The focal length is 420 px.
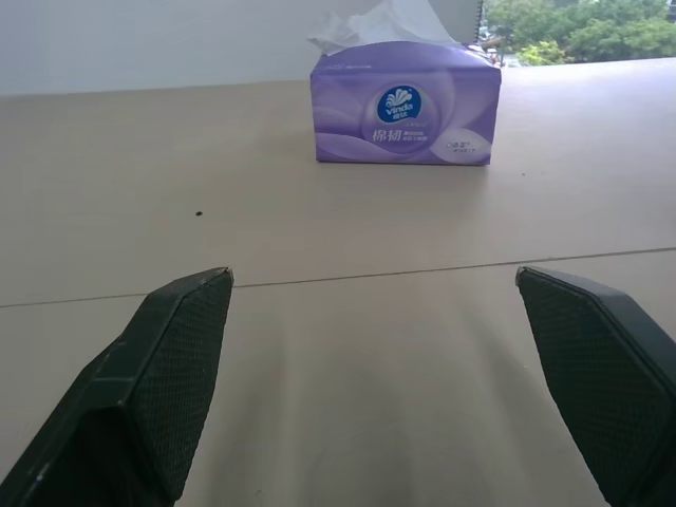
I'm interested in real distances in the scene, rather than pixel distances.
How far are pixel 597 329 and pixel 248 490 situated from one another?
90mm

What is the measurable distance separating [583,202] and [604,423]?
0.193m

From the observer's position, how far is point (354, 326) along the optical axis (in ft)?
0.508

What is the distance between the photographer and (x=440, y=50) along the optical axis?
0.842ft

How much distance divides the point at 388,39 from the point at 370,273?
16.9 cm

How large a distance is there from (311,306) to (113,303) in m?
0.082

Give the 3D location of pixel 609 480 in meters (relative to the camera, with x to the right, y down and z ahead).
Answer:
(0.044, 0.037, 0.067)

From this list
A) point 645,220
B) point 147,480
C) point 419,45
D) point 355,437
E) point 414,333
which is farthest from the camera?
point 419,45

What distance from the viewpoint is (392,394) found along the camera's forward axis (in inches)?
5.10

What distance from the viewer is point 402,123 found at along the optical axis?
256 millimetres

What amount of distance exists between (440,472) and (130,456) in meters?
0.080

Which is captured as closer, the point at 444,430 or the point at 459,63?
the point at 444,430

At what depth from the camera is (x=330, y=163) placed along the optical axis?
288mm

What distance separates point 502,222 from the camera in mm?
217

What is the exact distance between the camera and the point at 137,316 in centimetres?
7.0

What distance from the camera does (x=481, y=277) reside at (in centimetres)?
17.8

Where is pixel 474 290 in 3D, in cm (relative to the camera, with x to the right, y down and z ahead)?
(5.6, 1.5, 17.0)

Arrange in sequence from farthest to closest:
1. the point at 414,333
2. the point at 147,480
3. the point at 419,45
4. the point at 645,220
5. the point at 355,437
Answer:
1. the point at 419,45
2. the point at 645,220
3. the point at 414,333
4. the point at 355,437
5. the point at 147,480

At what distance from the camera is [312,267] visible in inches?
7.35

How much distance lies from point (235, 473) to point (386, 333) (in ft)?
0.224

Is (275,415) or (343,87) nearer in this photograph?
(275,415)

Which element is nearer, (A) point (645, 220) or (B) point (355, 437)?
(B) point (355, 437)

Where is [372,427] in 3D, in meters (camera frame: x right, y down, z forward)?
(0.010, 0.050, 0.121)
